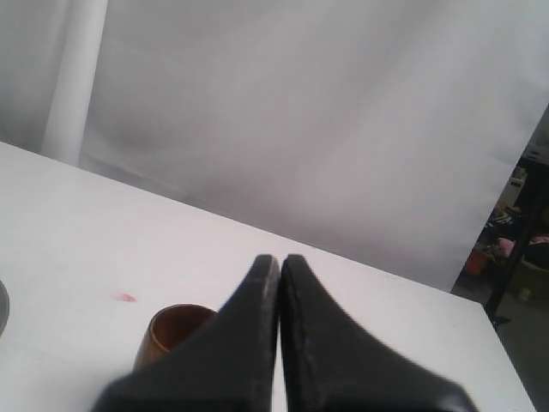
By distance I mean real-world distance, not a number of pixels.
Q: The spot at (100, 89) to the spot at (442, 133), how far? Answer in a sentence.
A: The distance is about 621 mm.
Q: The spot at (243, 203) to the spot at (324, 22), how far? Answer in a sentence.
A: The distance is about 360 mm.
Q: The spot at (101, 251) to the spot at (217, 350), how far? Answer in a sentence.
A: The distance is about 504 mm.
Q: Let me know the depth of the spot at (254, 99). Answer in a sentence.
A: It's 757 mm away.
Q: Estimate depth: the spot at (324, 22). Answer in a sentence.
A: The depth is 702 mm.
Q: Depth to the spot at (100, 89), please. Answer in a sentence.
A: I'd estimate 784 mm.
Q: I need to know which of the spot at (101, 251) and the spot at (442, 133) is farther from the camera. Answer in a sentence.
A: My answer is the spot at (442, 133).
